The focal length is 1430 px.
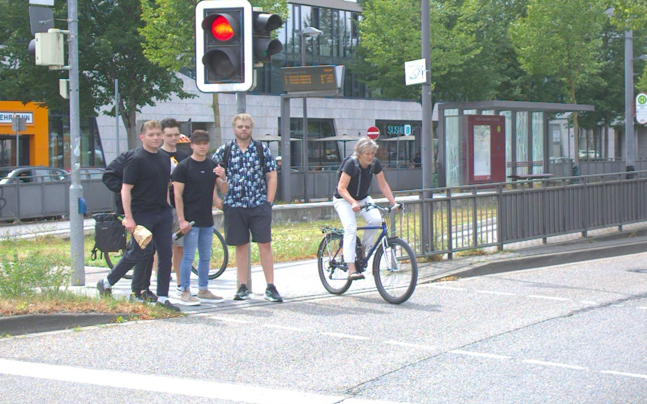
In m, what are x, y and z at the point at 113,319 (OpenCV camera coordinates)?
(-1.82, 1.01, 12.36)

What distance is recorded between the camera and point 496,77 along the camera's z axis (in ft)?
207

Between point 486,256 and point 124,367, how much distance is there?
10043 mm

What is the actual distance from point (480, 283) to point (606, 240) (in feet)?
18.6

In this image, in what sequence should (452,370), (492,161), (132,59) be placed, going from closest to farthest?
1. (452,370)
2. (492,161)
3. (132,59)

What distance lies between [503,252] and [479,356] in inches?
356

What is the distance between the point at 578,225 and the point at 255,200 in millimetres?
8416

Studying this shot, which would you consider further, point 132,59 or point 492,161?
point 132,59

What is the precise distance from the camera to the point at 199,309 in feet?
44.6

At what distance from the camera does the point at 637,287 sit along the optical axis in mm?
16917

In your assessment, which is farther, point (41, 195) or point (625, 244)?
point (41, 195)

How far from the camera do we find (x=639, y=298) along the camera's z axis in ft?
51.1

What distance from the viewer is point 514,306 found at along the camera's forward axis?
14.6 m

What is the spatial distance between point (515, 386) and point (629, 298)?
6.33 m

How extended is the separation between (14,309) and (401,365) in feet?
11.2

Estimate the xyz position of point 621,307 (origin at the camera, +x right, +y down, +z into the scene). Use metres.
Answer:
(3.07, 1.09, 14.75)

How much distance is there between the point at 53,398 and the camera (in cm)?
860

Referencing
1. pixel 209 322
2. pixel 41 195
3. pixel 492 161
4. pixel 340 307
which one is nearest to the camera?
pixel 209 322

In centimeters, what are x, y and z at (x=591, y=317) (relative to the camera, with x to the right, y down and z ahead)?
(257, 111, 1376)

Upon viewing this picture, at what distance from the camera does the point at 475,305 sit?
47.8 feet

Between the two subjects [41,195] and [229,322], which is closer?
[229,322]

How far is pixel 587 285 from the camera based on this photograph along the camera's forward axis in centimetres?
1695

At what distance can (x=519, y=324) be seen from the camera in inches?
514
